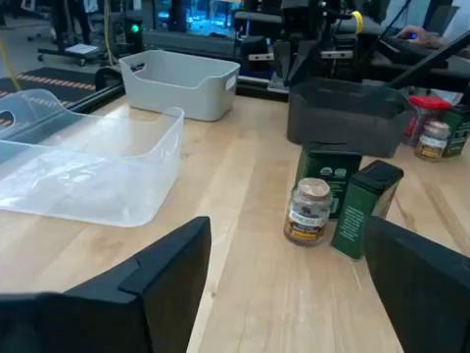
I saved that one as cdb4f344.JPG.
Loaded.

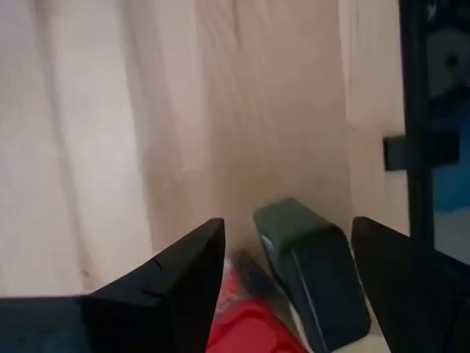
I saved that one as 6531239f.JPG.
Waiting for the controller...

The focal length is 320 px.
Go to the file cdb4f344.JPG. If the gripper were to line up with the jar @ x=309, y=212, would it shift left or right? right
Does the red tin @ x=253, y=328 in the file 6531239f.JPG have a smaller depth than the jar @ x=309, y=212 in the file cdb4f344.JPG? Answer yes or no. yes
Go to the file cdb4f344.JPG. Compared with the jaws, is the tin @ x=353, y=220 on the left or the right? right
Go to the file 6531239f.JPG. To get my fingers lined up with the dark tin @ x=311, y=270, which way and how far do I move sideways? right 14 mm
